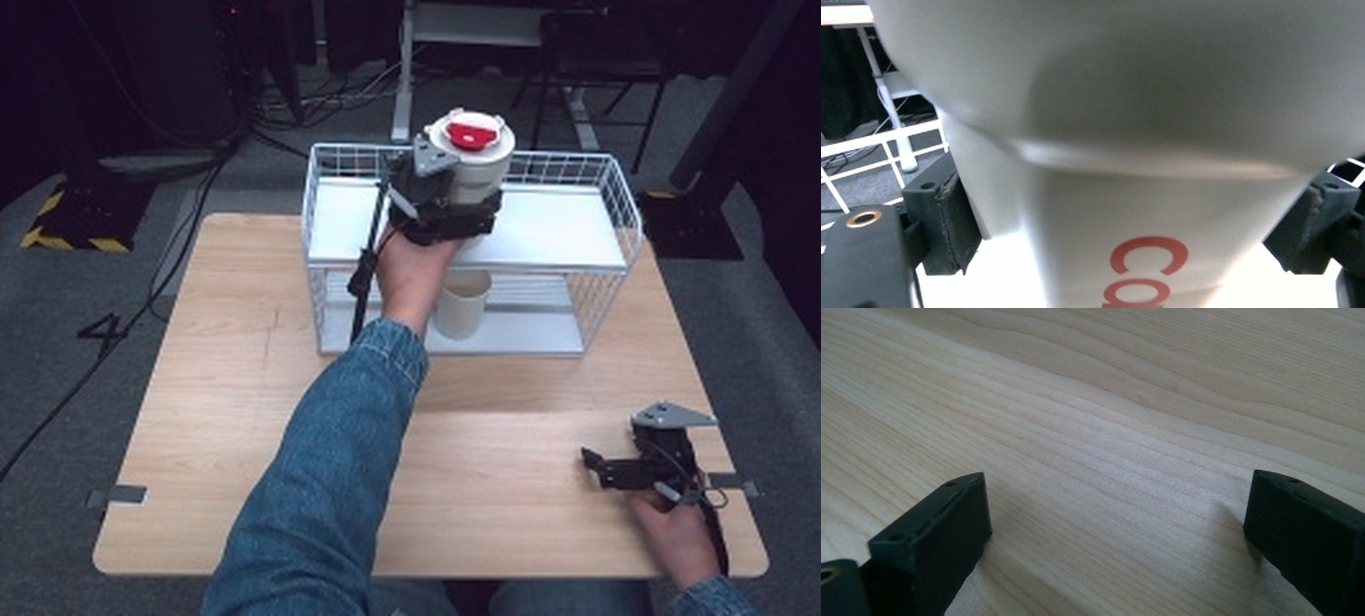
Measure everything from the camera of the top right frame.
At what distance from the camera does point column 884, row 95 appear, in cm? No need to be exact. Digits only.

163

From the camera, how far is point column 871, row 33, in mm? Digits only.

1429

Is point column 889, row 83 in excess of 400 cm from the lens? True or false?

false

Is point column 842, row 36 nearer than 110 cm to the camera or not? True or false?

false

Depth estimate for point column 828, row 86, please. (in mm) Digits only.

1477

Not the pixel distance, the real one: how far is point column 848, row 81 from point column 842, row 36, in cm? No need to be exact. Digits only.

26

